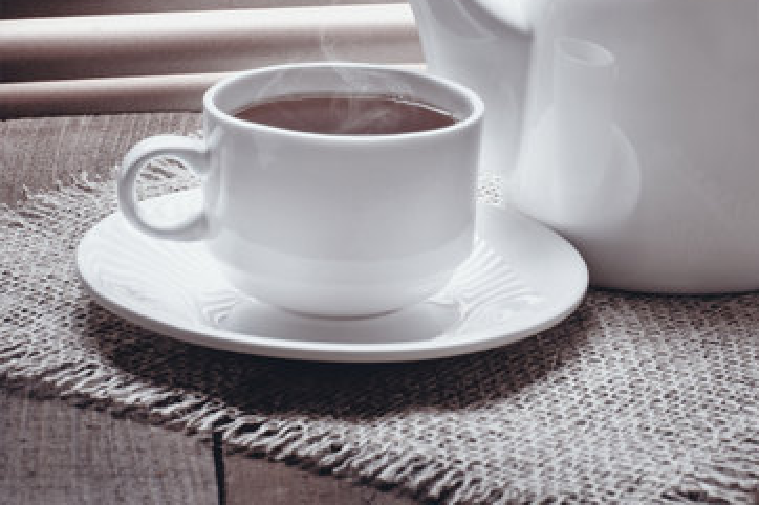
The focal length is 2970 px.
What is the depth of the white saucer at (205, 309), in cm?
94.7
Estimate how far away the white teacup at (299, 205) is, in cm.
91.5
